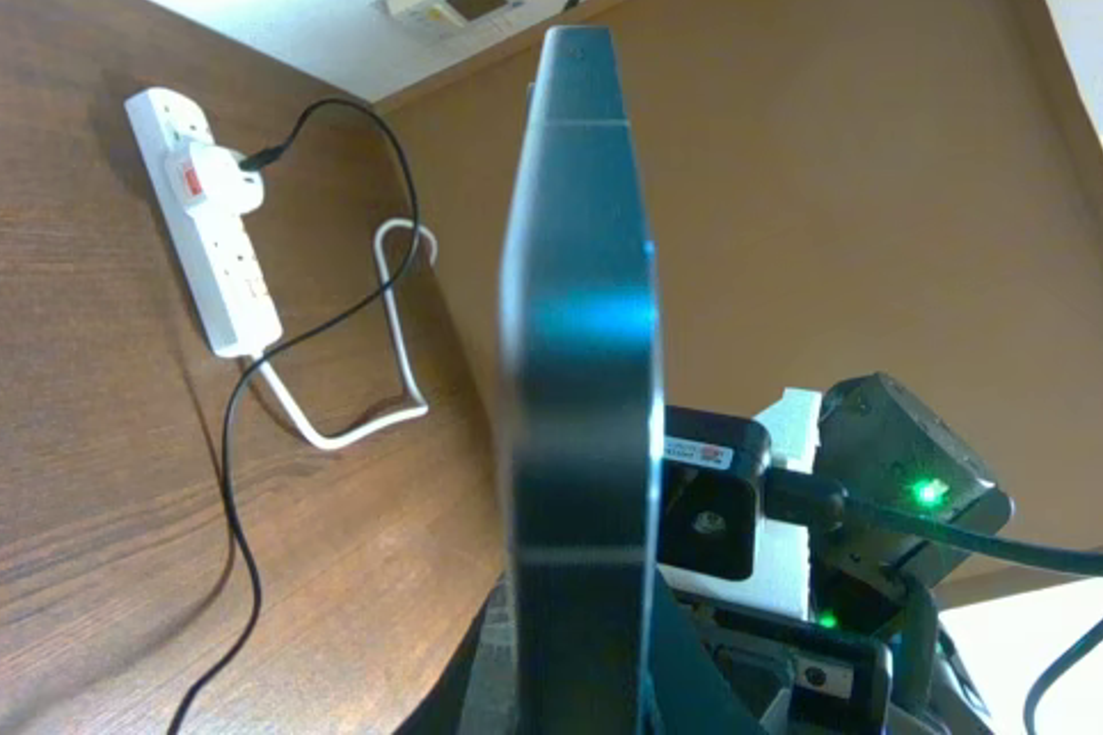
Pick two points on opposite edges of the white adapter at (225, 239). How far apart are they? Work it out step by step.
Actual size ≈ 20.8 cm
Edges: (175, 92), (264, 350)
Size in pixels = √((264 - 175)² + (350 - 92)²) = 273 px
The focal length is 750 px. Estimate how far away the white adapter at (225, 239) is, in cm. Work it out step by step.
Depth = focal length × actual size / size in pixels = 750 × 20.8 / 273 = 57.1 cm
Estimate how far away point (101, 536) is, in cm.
40.6
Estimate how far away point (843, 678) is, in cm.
21.7
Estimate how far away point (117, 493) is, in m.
0.43
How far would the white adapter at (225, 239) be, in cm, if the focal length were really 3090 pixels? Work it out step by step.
Depth = focal length × actual size / size in pixels = 3090 × 20.8 / 273 = 235.4 cm
